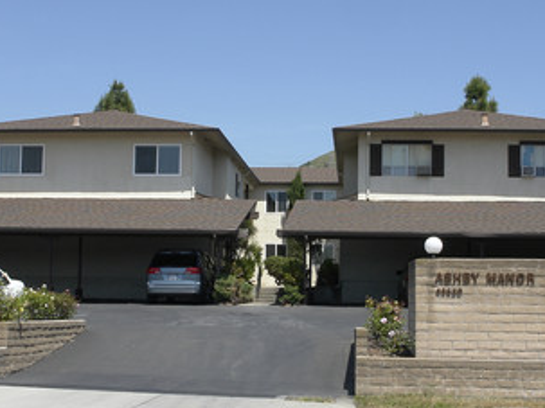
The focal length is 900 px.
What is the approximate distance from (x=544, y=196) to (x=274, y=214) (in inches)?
777

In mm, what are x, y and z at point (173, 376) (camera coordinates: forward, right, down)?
(15964, -1761, 3071)

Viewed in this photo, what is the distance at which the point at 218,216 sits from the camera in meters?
30.2

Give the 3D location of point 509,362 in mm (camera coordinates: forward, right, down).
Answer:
(14209, 3736, 2492)

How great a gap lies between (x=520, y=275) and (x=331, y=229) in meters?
14.0

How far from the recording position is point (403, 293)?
28.1 metres

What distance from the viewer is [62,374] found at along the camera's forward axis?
15.9 m

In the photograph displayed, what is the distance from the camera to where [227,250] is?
108ft

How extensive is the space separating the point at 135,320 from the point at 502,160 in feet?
52.9

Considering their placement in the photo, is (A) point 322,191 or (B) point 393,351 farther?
(A) point 322,191

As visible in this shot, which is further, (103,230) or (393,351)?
(103,230)

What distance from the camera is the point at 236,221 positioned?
2944 centimetres

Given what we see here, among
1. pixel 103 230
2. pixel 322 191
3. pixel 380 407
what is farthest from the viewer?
pixel 322 191

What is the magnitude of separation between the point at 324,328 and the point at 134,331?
4.71 m

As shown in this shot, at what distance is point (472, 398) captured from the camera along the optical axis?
14.0 m

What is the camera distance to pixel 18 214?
3089 cm

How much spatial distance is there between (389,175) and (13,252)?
551 inches

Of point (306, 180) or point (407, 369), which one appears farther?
point (306, 180)

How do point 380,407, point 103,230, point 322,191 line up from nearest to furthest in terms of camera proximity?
1. point 380,407
2. point 103,230
3. point 322,191

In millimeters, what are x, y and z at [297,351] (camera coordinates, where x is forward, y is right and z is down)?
(18272, 510, 2997)

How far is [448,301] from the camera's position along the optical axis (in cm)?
1458

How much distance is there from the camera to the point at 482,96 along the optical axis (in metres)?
55.3

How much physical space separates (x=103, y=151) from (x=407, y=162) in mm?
11254
